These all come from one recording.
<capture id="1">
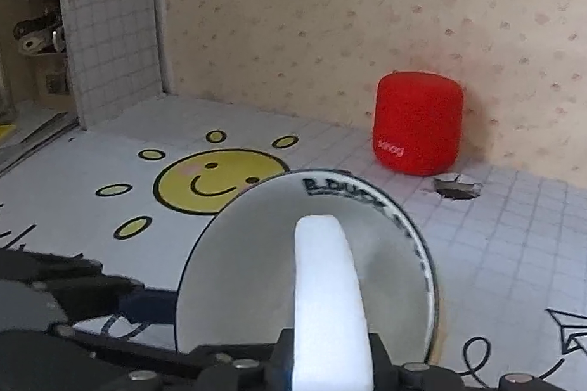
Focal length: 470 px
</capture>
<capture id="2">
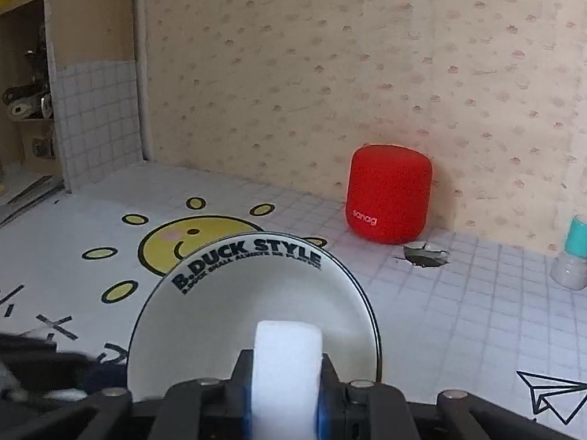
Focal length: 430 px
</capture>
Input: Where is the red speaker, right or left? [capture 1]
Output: Right
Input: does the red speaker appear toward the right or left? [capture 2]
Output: Right
